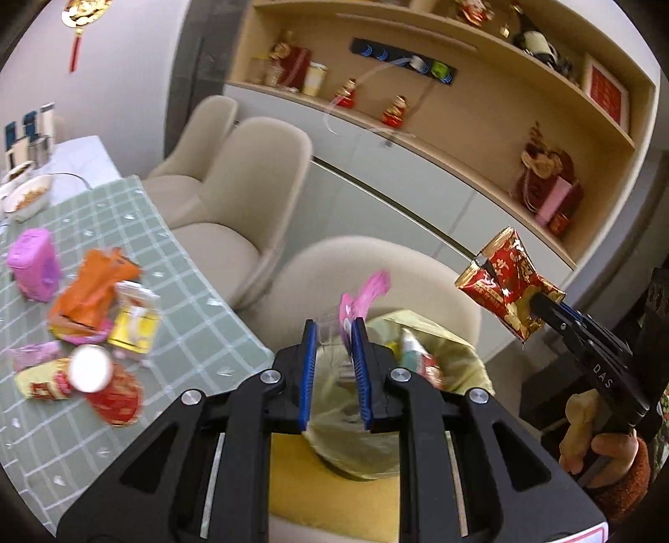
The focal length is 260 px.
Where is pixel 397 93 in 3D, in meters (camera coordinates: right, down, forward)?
(0.271, -0.718, 0.869)

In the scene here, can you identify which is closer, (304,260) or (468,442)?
(468,442)

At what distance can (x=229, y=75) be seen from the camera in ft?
3.155

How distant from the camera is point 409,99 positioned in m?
0.855

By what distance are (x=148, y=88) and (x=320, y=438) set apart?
221.2cm

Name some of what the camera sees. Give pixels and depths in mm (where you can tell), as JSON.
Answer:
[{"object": "red canister", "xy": [109, 384]}, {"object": "yellow trash bag", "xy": [439, 359]}, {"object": "pink wrapper", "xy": [363, 298]}, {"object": "orange wrapper", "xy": [90, 293]}, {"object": "green checked tablecloth", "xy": [184, 301], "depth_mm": 319}]

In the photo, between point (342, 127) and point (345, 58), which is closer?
point (342, 127)

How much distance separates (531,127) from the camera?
63.1 centimetres

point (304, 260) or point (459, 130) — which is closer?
point (304, 260)

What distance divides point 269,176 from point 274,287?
556 mm

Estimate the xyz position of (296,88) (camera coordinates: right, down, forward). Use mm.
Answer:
(-179, -877, 1041)

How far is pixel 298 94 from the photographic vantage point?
970 mm

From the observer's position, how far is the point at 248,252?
0.929 meters

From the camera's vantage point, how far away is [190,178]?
3.707ft

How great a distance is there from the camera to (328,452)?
0.919ft

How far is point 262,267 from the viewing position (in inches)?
30.96

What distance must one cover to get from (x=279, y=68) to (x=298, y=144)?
650mm

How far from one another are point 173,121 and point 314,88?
1.157 metres
